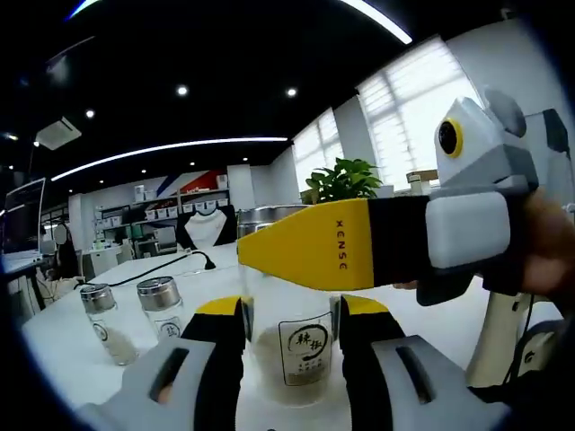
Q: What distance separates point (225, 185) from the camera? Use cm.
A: Approximately 505.8 centimetres.
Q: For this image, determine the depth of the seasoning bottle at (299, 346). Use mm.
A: Approximately 80 millimetres.
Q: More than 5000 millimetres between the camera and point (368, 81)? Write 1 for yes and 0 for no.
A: 0
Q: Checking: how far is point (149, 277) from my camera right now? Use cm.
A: Approximately 45.7 centimetres.
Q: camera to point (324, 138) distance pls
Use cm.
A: Approximately 340.8 centimetres.
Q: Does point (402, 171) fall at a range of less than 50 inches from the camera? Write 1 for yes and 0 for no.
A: 0
